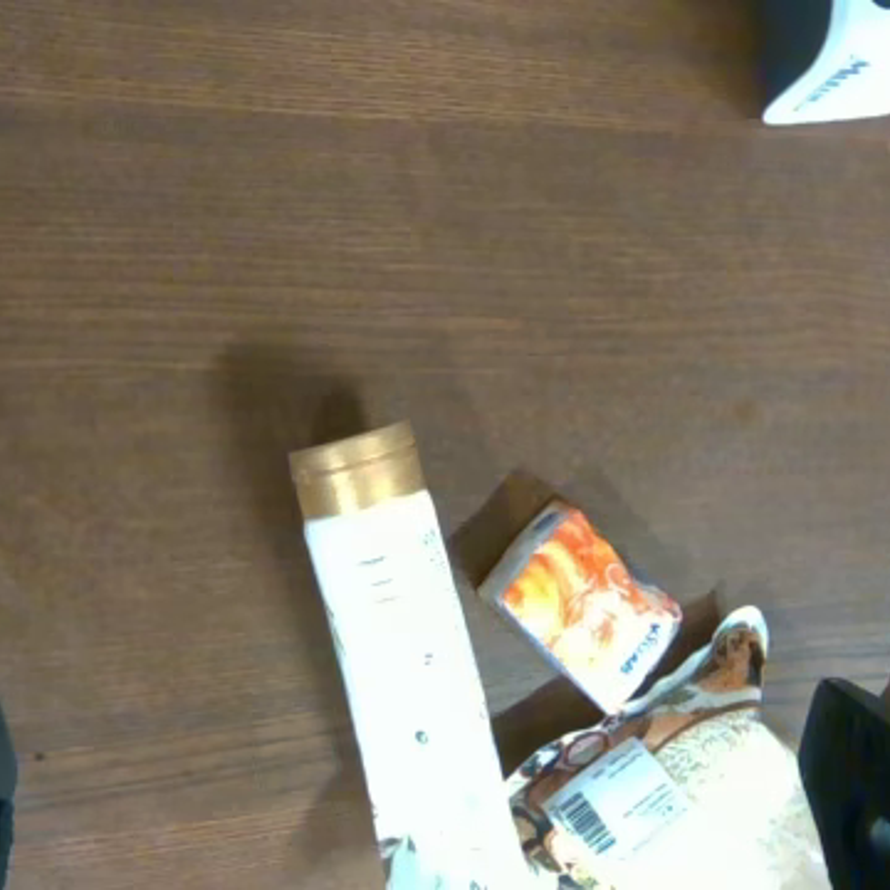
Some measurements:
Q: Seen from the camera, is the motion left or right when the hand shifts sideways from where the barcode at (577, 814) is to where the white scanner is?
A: right
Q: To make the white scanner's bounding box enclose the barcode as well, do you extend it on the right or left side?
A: left
